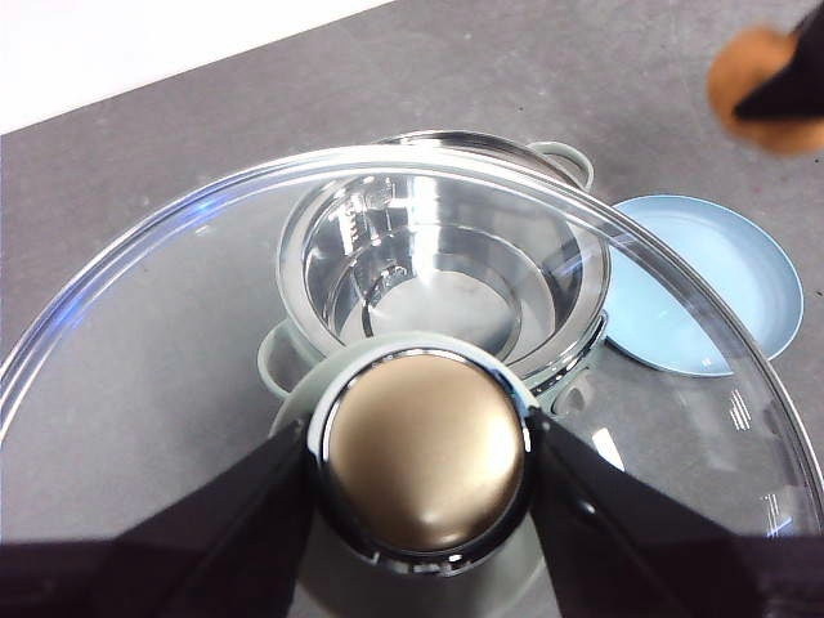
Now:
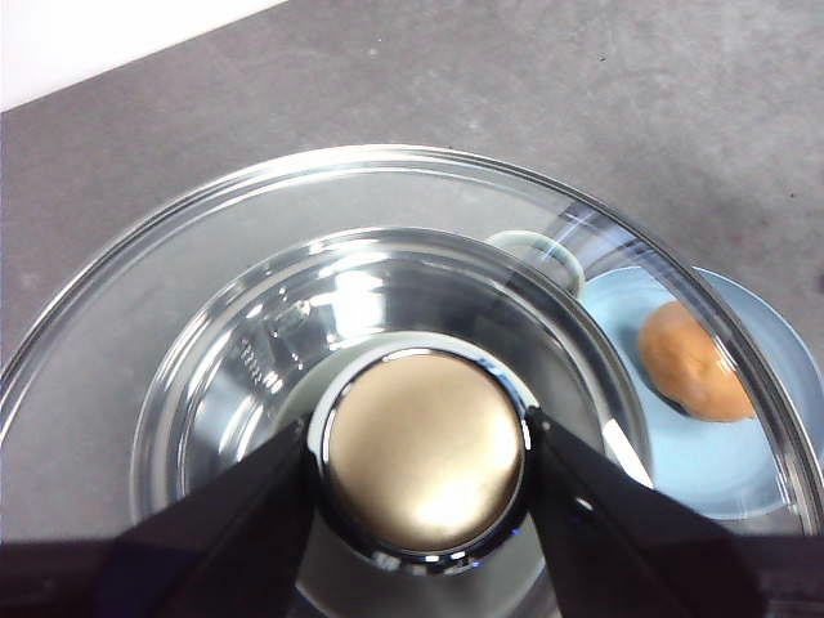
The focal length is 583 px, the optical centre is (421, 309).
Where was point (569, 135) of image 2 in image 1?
[623, 104]
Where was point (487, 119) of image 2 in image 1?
[554, 89]
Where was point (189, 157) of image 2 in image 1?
[319, 106]
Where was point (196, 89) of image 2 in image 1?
[329, 59]
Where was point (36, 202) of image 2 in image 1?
[210, 130]
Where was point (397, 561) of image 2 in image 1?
moved
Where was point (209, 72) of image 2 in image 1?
[339, 48]
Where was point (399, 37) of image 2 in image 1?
[491, 26]
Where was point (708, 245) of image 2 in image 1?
[729, 192]
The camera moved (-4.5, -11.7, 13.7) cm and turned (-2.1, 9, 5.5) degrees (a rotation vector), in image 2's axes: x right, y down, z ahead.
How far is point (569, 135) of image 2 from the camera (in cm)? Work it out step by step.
In image 1: (623, 104)
Lens distortion: small
Without the rotation = (623, 104) rotated by (2.1, -9, -5.5) degrees = (506, 74)
Disparity in x = 506 − 569 = -63 px
Pixels from centre = 506 − 421 = 85 px
Depth = (focal length × move right − pixels from centre × move ahead) / disparity = (583 × (-4.5) − 85 × 13.7) / (-63) = (-2623.5 − 1164.5) / (-63) = -3788 / (-63) = 60.1 cm
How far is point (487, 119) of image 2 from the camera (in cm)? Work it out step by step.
In image 1: (554, 89)
Lens distortion: small
Without the rotation = (554, 89) rotated by (2.1, -9, -5.5) degrees = (439, 62)
Disparity in y = 62 − 119 = -57 px
Pixels from centre = 62 − 309 = -247 px
Depth = (focal length × move down − pixels from centre × move ahead) / disparity = (583 × (-11.7) − (-247) × 13.7) / (-57) = (-6821.1 − (-3383.9)) / (-57) = -3437.2 / (-57) = 60.3 cm
